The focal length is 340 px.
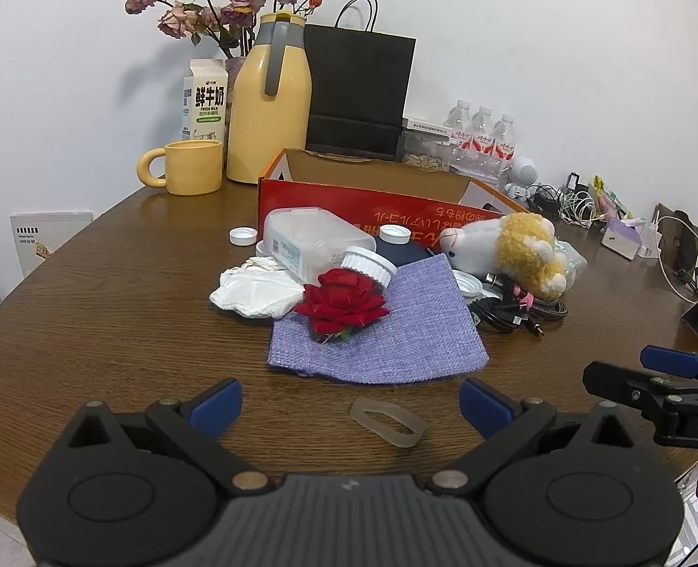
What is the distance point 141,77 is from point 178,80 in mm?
110

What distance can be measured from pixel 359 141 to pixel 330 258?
0.49 metres

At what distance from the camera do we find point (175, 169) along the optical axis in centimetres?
44.3

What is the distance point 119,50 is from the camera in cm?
56.2

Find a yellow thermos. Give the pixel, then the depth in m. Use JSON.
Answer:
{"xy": [271, 105], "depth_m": 0.480}

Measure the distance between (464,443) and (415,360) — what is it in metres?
0.06

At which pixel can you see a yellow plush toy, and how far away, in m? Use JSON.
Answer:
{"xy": [523, 252], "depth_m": 0.265}

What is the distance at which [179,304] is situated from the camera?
0.24 m

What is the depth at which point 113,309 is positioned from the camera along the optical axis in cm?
21.8

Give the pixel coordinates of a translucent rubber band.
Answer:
(388, 421)

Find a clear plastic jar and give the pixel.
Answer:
(315, 243)

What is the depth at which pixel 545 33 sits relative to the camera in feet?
1.99

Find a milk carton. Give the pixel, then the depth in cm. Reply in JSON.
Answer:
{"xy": [205, 101], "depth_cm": 53.2}

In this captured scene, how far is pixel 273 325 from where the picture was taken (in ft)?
0.77

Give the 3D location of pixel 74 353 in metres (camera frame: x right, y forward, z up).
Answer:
(-0.184, 0.171, -0.045)

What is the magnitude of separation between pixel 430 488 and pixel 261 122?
55.0cm

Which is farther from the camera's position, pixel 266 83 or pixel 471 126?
pixel 471 126

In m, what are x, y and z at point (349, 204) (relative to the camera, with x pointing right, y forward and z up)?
(0.001, 0.327, 0.077)

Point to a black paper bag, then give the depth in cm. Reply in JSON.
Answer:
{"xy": [358, 87], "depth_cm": 60.3}

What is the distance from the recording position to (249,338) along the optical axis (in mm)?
218

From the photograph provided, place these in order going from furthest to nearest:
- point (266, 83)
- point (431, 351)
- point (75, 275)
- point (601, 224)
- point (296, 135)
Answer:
point (601, 224) > point (296, 135) > point (266, 83) > point (75, 275) > point (431, 351)

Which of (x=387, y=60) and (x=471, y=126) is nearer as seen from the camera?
(x=387, y=60)

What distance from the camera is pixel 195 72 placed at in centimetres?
49.8
